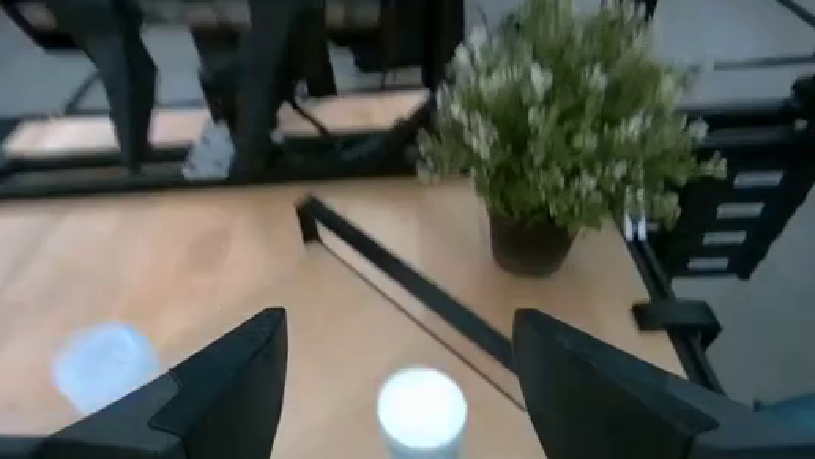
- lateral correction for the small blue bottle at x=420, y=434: 1 cm to the right
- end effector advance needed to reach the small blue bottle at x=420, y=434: 2 cm
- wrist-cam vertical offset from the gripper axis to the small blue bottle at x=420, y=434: 5 cm down
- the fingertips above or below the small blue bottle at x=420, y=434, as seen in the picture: above
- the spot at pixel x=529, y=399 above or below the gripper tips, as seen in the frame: below
